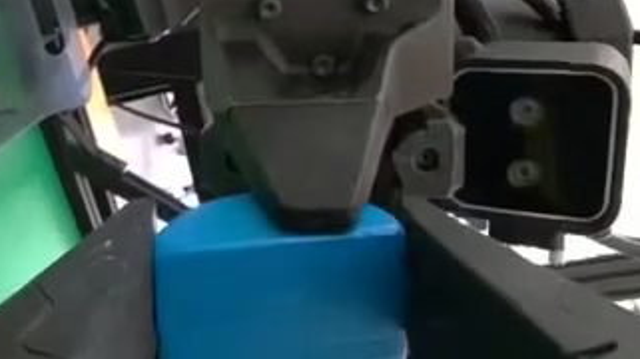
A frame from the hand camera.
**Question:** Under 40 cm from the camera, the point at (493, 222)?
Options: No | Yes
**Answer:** Yes

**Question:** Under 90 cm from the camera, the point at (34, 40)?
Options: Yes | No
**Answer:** Yes

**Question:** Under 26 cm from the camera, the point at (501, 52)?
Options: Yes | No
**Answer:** Yes

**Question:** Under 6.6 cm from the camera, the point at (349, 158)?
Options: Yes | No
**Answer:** No

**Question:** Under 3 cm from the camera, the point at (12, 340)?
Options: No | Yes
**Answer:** No

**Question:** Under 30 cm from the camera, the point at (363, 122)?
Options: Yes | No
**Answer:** Yes

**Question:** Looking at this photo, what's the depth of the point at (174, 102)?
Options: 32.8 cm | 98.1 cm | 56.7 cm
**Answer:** 98.1 cm

